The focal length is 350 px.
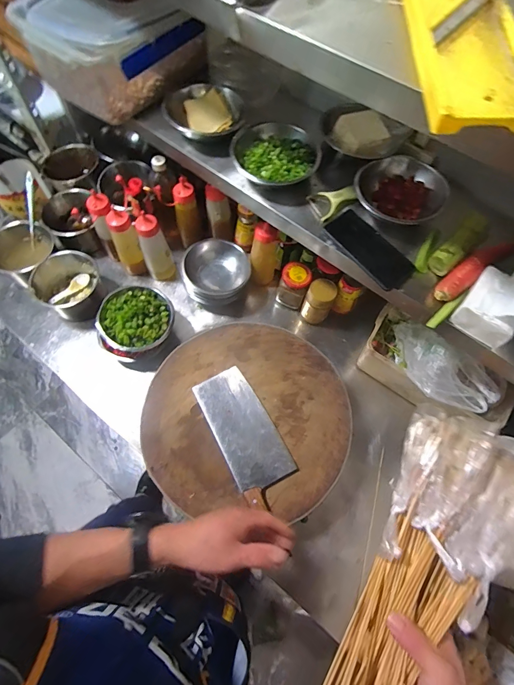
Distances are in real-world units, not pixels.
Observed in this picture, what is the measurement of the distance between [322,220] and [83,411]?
1442 mm

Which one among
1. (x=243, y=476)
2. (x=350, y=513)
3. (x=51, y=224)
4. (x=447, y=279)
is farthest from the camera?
(x=51, y=224)

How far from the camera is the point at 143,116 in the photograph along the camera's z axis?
2.544 feet

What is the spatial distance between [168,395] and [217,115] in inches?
23.85

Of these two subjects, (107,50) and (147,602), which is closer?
(147,602)

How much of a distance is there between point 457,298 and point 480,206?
0.259 meters

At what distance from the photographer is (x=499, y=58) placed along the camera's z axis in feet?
1.173

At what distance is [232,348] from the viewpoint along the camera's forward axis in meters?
0.765

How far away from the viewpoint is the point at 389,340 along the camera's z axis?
0.832 m

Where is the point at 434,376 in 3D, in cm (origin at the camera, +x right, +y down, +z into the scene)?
(34.2, 6.6, 66.9)

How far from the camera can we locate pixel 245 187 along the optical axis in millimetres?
683

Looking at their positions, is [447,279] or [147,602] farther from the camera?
[447,279]

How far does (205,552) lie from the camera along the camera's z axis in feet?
1.353

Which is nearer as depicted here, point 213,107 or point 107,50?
point 107,50

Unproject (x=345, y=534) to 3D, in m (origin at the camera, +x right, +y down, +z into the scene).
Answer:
(0.178, 0.386, 0.695)

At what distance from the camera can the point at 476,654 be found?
562 mm

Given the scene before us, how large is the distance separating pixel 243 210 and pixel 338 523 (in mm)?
754

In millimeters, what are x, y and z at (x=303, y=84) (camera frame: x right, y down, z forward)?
(110, -612, 822)

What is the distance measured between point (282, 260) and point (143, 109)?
1.516ft

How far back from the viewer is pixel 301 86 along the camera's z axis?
0.823m

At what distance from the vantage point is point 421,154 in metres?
0.711

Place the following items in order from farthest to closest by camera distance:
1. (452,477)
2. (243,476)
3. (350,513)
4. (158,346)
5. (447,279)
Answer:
(158,346)
(350,513)
(243,476)
(447,279)
(452,477)

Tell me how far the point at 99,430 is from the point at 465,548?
157.1 cm
